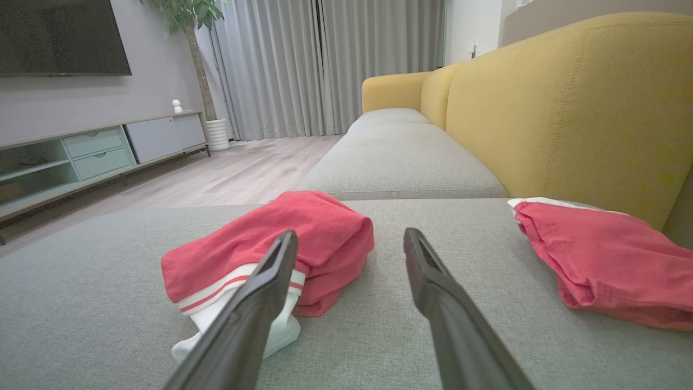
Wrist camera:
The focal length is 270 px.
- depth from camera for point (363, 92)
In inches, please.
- about 106.2 inches
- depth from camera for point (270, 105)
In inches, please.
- about 146.0 inches
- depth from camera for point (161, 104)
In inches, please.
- about 106.0 inches
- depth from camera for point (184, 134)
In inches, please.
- about 101.9 inches
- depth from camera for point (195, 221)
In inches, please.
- about 17.7 inches
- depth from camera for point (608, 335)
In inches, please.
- about 7.9 inches
